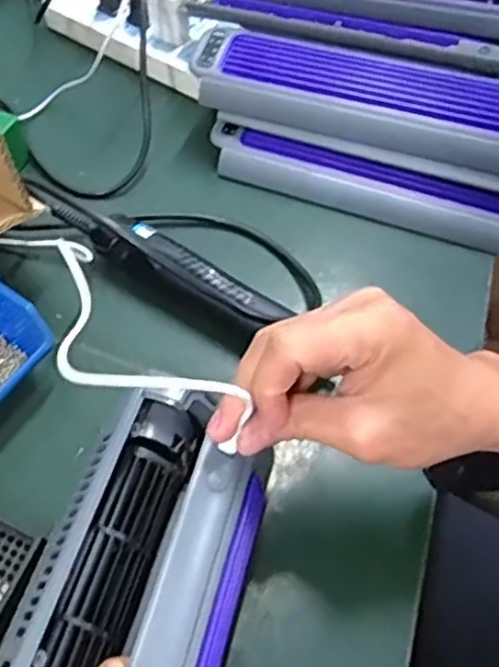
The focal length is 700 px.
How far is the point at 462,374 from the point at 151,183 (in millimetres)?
352

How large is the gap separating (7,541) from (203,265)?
0.223 m

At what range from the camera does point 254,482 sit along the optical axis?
38.8 cm

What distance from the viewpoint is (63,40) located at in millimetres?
718

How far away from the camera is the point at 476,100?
55.1 cm

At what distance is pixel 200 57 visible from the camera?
0.566 meters

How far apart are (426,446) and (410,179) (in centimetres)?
28.9

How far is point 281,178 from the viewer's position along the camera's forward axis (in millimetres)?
591

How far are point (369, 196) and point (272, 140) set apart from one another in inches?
3.70

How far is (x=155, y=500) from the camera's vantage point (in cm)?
39.9

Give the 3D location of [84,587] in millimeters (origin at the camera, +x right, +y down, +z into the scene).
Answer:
(-85, 124, 363)

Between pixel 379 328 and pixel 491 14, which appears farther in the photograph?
pixel 491 14

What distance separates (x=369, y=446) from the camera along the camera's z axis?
0.339 metres

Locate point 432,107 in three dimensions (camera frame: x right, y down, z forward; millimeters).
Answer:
(144, -182, 553)

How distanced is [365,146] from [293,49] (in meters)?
0.105

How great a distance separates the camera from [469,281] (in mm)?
581

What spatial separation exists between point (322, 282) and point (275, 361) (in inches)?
9.31

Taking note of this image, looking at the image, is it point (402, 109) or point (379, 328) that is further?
point (402, 109)

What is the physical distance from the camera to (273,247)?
0.558m

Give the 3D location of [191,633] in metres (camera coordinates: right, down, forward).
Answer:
(-0.029, 0.136, 0.343)
